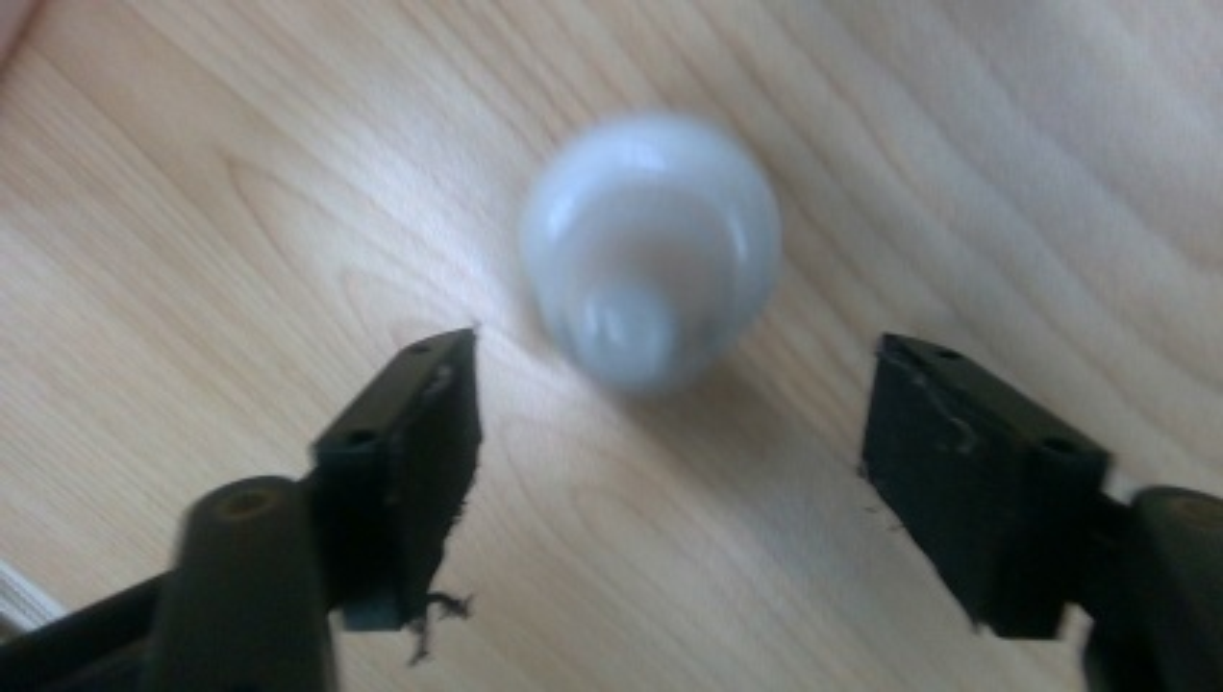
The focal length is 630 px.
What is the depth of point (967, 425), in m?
0.074
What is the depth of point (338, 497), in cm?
6.8
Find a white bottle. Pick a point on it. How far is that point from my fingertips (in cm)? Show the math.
Where the fingertips would meet: at (660, 382), depth ≈ 11.2 cm
White bottle: at (650, 220), depth ≈ 10.9 cm
Ahead = object depth - fingertip depth = 10.9 - 11.2 = -0.3 cm
Right of the fingertips ≈ -0.2 cm
Down from the fingertips ≈ -2.8 cm
Total distance = sqrt(ahead^2 + right^2 + down^2) = sqrt((-0.3)^2 + (-0.2)^2 + (-2.8)^2) = 2.8 cm
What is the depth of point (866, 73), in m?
0.109
